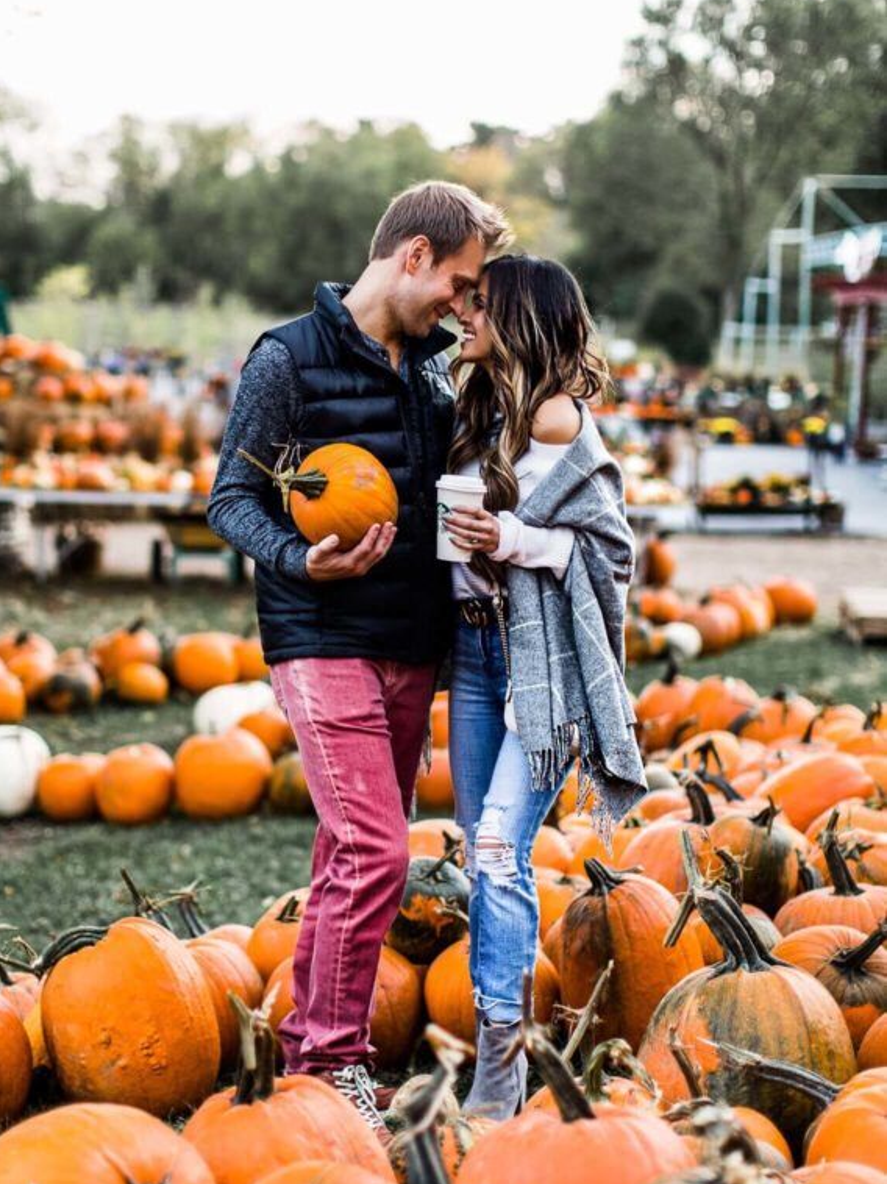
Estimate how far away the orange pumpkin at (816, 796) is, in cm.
429.3
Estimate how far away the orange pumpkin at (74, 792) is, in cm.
596.9
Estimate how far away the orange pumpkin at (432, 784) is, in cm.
590.2
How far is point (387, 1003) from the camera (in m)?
3.480
